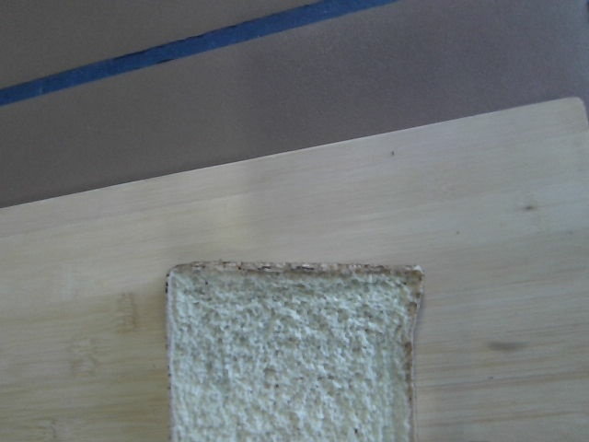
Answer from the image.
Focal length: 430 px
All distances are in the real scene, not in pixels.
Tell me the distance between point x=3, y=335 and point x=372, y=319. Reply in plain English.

My estimate is 18.8 centimeters.

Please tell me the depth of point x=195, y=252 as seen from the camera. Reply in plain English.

20.5 centimeters.

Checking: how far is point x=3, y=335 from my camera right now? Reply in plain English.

21.9 centimeters, roughly.

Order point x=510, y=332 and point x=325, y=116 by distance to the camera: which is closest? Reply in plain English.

The nearer one is point x=510, y=332.

